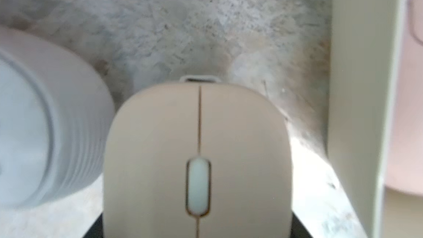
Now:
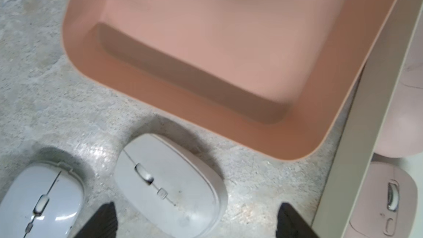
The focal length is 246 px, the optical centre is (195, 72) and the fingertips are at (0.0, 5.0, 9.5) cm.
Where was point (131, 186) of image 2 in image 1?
out of view
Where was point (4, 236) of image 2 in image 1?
out of view
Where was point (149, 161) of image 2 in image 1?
out of view
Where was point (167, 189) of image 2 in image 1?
out of view
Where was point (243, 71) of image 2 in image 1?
out of view
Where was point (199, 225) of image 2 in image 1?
[24, 169]
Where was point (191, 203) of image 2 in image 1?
out of view
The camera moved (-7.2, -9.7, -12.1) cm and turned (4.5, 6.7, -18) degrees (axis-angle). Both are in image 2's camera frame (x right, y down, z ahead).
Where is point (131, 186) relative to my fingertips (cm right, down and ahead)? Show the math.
Match in image 1: out of view, so can't triangulate
Depth: about 19.3 cm
Right of the camera: about -5.0 cm
Down from the camera: about 8.4 cm
Offset = (right, down, depth) - fingertips = (-5.0, 8.4, 19.3) - (0.0, 5.0, 9.5) = (-5.0, 3.4, 9.8) cm
Is that point where the fingertips would close? no
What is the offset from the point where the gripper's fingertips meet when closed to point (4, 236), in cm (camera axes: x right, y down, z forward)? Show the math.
Match in image 1: out of view, so can't triangulate
Depth: about 18.9 cm
Right of the camera: about -14.7 cm
Down from the camera: about 11.8 cm
Offset = (right, down, depth) - fingertips = (-14.7, 11.8, 18.9) - (0.0, 5.0, 9.5) = (-14.7, 6.8, 9.4) cm
Is that point where the fingertips would close? no
